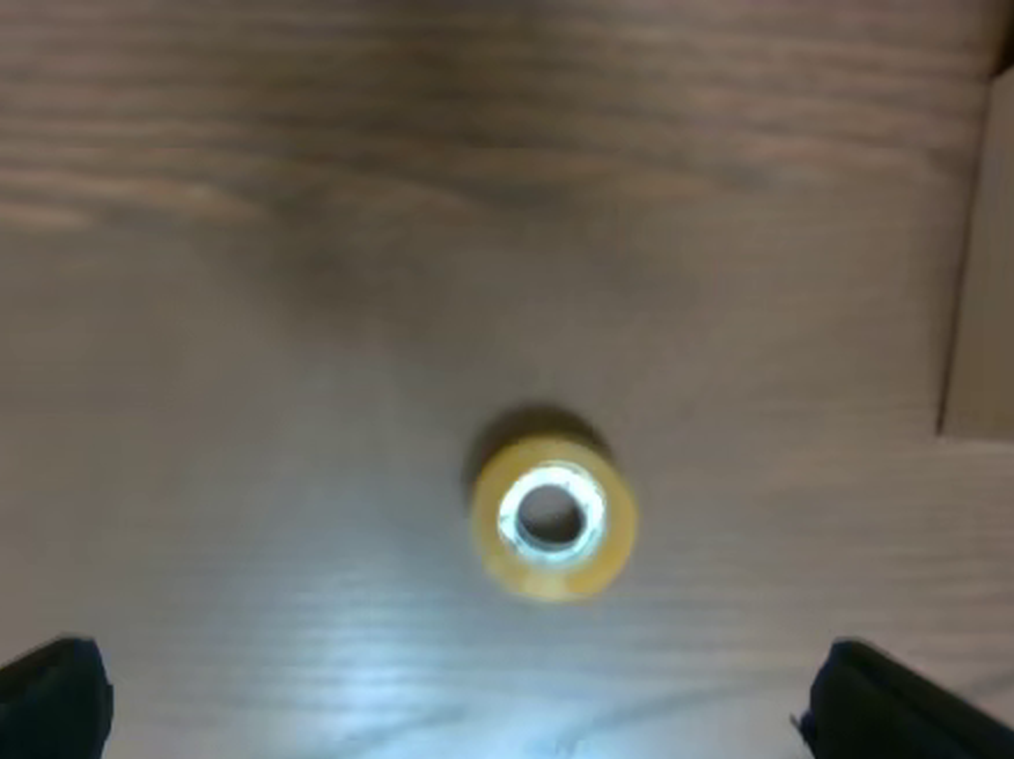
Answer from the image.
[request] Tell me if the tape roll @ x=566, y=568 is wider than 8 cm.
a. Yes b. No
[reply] b.
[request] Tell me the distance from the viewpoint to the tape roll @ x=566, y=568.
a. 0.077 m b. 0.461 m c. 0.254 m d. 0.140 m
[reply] c.
